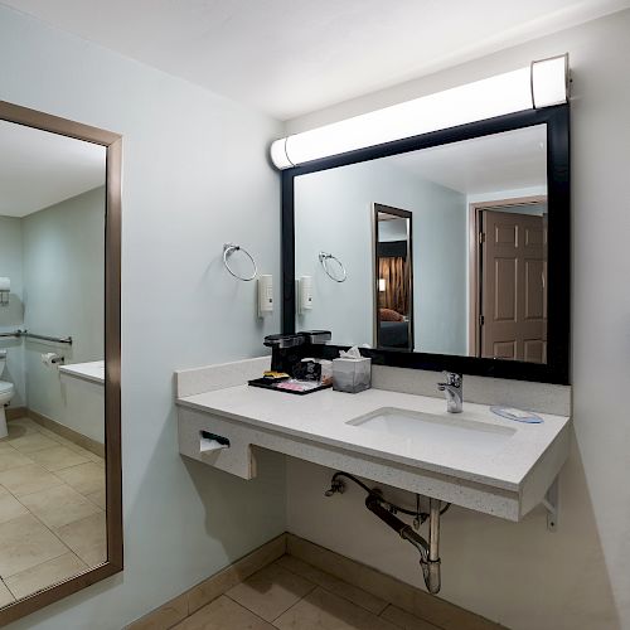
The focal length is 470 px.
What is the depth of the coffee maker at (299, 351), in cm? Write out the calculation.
Endpoints: (263, 343), (331, 337)
Actual size ≈ 32.5 cm
Apparent size = √((331 - 263)² + (343 - 337)²) = 68 px
Depth = focal length × actual size / apparent size = 470 × 32.5 / 68 = 224.6 cm
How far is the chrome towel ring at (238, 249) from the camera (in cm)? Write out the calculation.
Endpoints: (239, 245), (239, 280)
Actual size ≈ 15.4 cm
Apparent size = 280 - 245 = 35 px
Depth = focal length × actual size / apparent size = 470 × 15.4 / 35 = 206.8 cm
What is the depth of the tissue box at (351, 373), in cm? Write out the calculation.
Endpoints: (332, 375), (371, 375)
Actual size ≈ 16.5 cm
Apparent size = 371 - 332 = 39 px
Depth = focal length × actual size / apparent size = 470 × 16.5 / 39 = 198.8 cm
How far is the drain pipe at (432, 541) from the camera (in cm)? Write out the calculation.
Endpoints: (431, 499), (431, 593)
Actual size ≈ 29.8 cm
Apparent size = 593 - 499 = 94 px
Depth = focal length × actual size / apparent size = 470 × 29.8 / 94 = 149.0 cm
